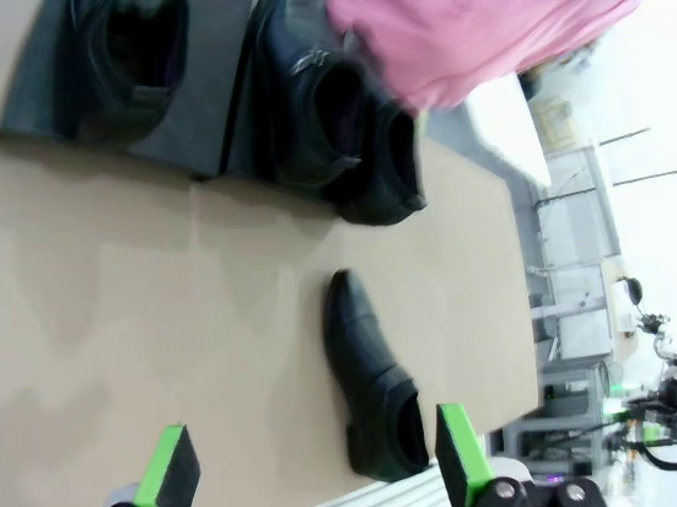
Question: Quick check: how far is the black stand at (38, 101) from the loose black shoe at (375, 390)?
Answer: Roughly 45.0 centimetres in a straight line.

Question: Looking at this picture, how long is the loose black shoe at (375, 390)?
Answer: Probably 26.8 centimetres.

Question: Can you tell how far the loose black shoe at (375, 390) is from the camera?
Answer: Maybe 50.2 centimetres.

Question: Estimate the camera's range to the black stand at (38, 101).
Answer: Roughly 29.0 centimetres from the viewpoint.

